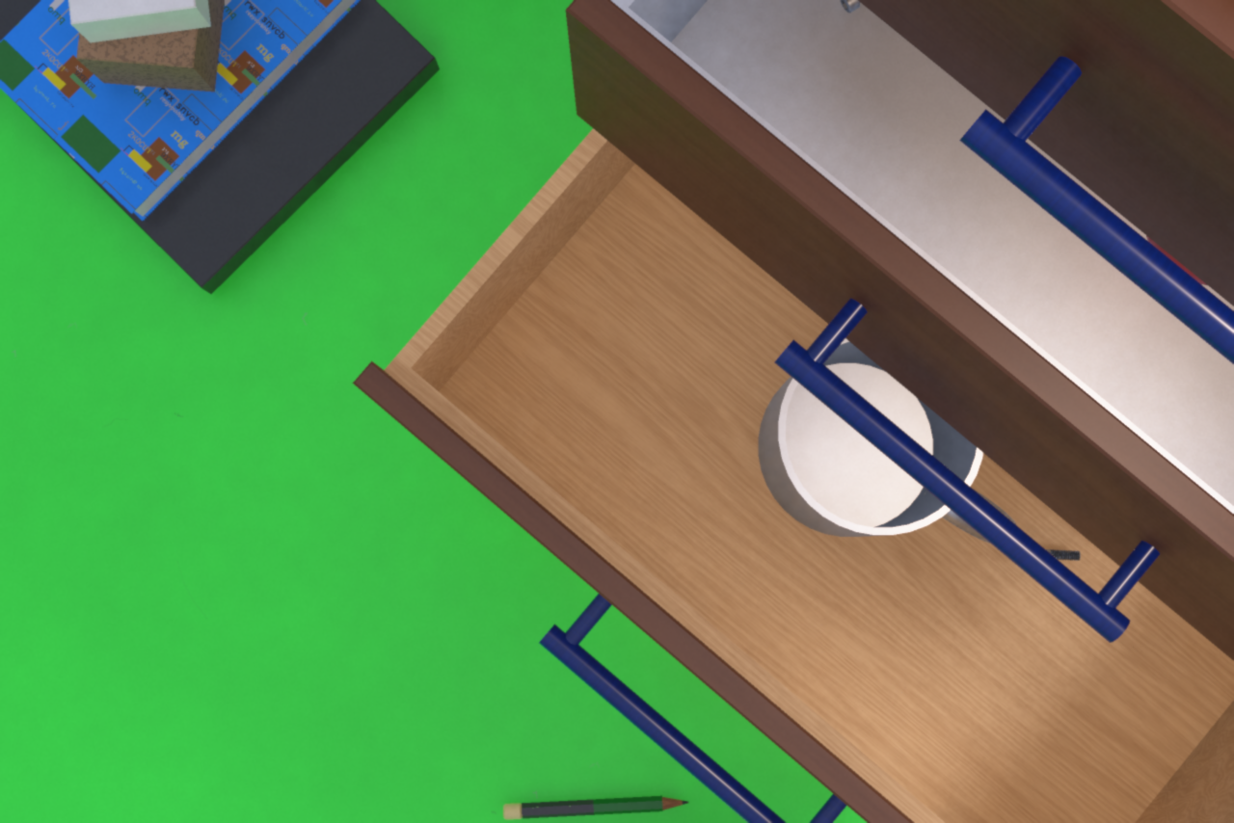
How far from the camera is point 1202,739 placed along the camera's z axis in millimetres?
754

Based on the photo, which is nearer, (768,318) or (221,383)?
(768,318)

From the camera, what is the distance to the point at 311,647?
0.91 m

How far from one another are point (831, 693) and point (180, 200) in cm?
45.9

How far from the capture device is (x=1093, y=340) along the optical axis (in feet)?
2.08

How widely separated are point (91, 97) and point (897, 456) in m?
0.55

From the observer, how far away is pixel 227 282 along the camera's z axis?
36.47 inches

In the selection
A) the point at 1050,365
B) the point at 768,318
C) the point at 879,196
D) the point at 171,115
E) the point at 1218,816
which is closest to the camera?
the point at 1050,365

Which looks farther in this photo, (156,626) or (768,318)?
(156,626)

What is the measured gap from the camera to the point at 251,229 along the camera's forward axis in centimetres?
90.5

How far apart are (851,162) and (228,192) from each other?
0.41 metres

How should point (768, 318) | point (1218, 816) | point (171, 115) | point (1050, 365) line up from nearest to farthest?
point (1050, 365) → point (1218, 816) → point (768, 318) → point (171, 115)

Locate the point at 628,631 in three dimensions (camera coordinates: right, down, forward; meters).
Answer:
(0.006, 0.126, 0.908)

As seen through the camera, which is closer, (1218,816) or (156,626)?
(1218,816)

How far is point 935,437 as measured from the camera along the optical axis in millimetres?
756

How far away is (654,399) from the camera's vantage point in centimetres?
77.0

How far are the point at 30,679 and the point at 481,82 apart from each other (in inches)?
17.01

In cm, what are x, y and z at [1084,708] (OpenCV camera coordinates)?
(22.2, 14.2, 75.6)

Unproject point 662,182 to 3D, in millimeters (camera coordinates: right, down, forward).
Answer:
(18, -91, 634)

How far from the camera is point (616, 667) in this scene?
2.973 ft

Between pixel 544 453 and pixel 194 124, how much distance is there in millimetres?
296

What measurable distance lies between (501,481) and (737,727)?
32.3 centimetres

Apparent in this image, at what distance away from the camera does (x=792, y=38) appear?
0.64 m
